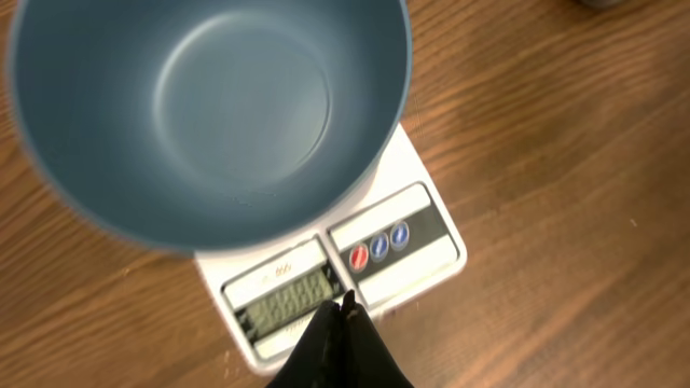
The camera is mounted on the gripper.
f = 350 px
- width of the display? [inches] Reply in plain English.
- The display is approximately 0.8 in in width.
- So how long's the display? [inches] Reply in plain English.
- In the real world, the longest dimension of the display is about 2.0 in.
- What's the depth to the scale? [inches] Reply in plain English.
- The depth at the scale is 8.5 in.
